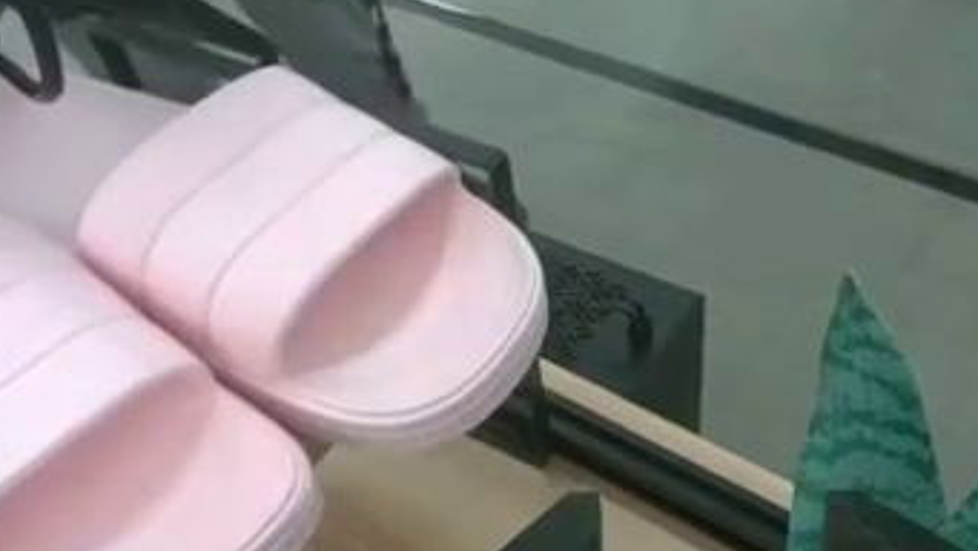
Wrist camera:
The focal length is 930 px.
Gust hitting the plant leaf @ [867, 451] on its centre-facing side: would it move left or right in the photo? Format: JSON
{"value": "right"}
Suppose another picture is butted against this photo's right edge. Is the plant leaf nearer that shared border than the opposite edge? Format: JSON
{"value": "yes"}
